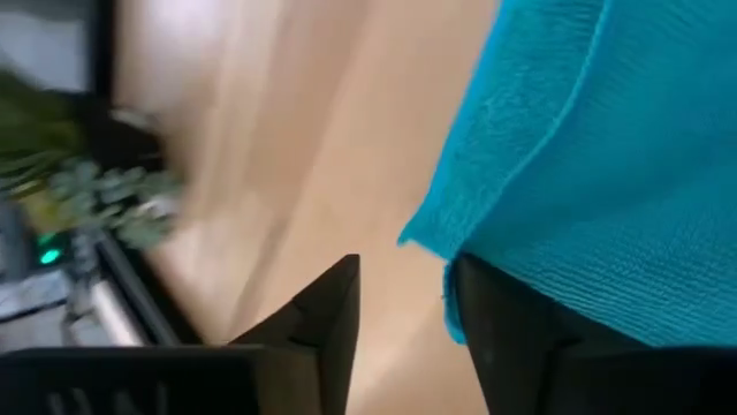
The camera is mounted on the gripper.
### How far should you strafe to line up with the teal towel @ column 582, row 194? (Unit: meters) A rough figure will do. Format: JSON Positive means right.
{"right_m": 0.06}

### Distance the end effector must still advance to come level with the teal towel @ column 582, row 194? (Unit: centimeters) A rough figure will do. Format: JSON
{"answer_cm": 2}

